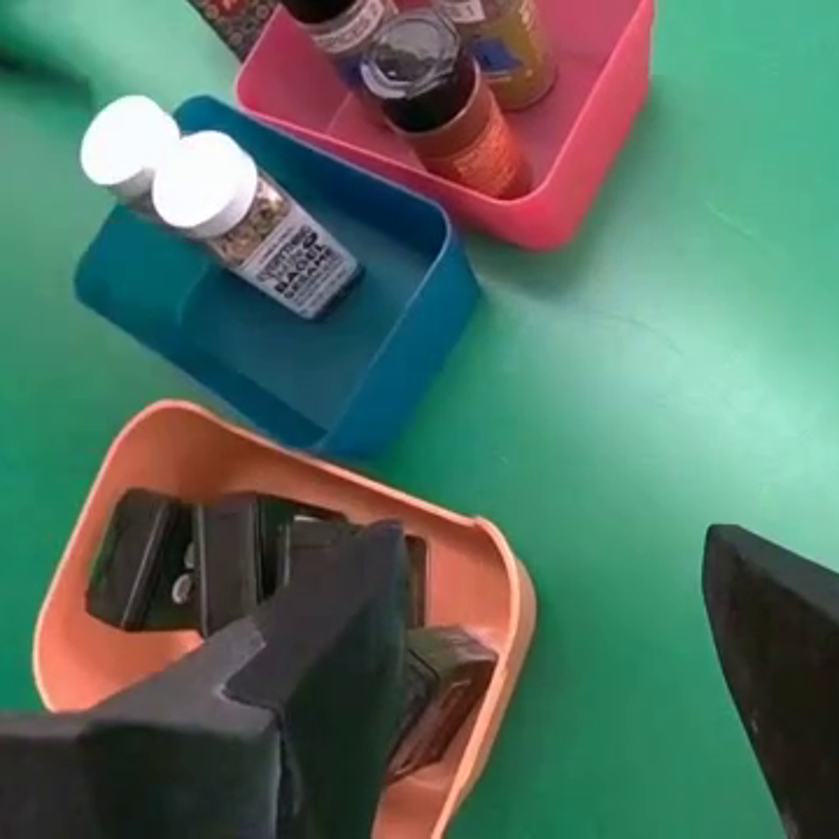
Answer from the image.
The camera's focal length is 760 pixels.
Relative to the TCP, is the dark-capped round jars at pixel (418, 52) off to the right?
No.

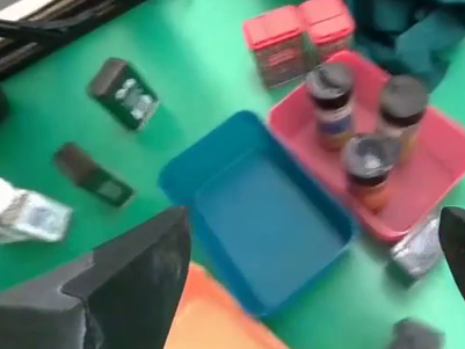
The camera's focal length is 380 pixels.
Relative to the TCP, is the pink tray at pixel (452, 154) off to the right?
Yes.

